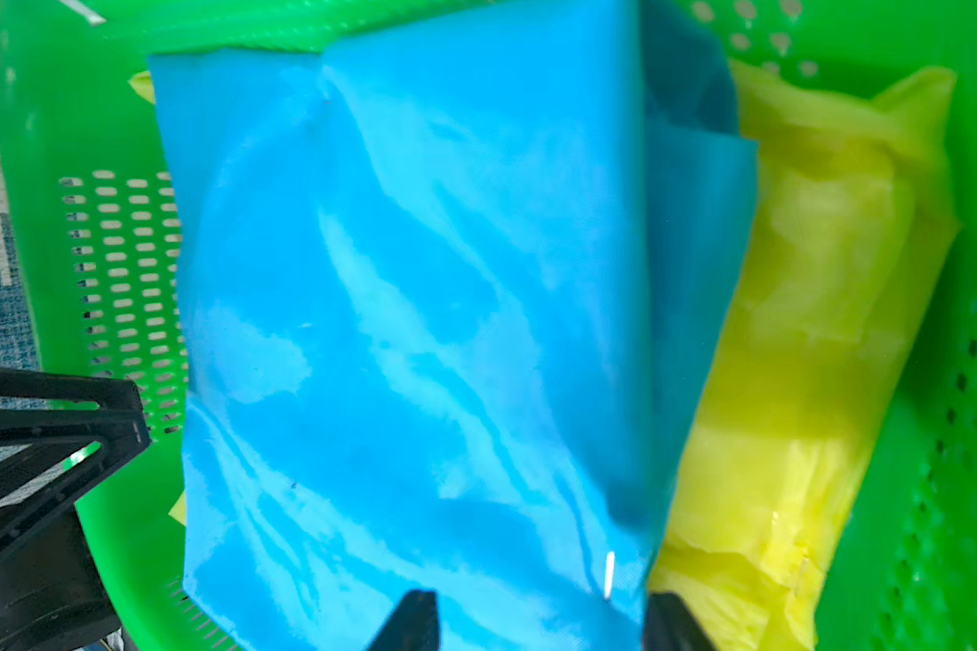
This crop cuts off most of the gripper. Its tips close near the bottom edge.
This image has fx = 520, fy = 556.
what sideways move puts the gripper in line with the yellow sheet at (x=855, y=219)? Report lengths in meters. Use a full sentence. With respect to the gripper tips, the lateral displacement of the yellow sheet at (x=855, y=219) is 0.064 m right.
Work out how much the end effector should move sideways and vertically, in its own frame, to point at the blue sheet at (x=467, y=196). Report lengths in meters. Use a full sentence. It's 0.017 m left and 0.062 m up in the gripper's frame.
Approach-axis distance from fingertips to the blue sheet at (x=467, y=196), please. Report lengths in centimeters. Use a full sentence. In the gripper's forward direction, the gap from the tips to the blue sheet at (x=467, y=196) measures 5.0 cm.
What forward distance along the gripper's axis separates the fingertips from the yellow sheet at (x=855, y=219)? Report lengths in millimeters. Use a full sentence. In the pointing direction, the distance still to close between the jaws and the yellow sheet at (x=855, y=219) is 44 mm.
